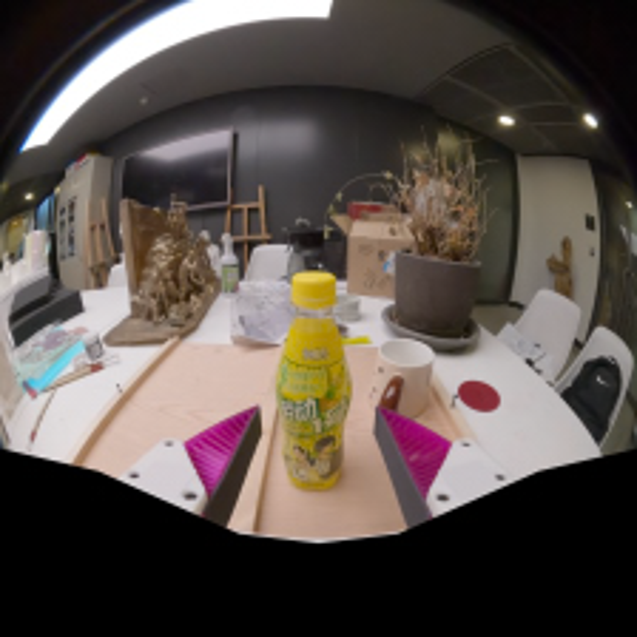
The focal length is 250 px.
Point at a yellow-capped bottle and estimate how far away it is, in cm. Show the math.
Location: (314, 385)
Endpoints: (277, 379), (351, 379)
Apparent size = 351 - 277 = 74 px
Physical size: about 5.6 cm
Depth = focal length * physical size / apparent size = 250 * 5.6 / 74 = 18.9 cm
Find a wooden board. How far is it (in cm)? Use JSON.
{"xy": [172, 391], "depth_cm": 37.1}
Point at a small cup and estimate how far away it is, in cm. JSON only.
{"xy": [408, 371], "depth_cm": 30.3}
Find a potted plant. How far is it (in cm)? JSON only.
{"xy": [439, 251], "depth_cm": 51.9}
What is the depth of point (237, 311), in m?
0.712
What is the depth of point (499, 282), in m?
3.060
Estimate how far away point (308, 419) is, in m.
0.179
